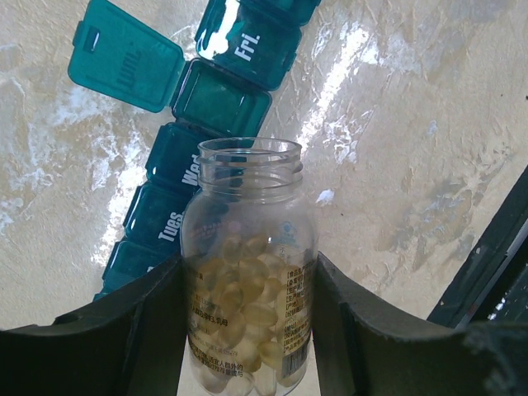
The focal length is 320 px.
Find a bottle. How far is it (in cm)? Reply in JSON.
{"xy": [250, 233], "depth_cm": 10.4}
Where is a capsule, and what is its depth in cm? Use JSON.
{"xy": [259, 313], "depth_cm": 10.6}
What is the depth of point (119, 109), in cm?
15.2
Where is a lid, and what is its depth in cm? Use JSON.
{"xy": [124, 59], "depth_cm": 11.2}
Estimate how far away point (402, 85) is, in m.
0.170
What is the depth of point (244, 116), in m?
0.144
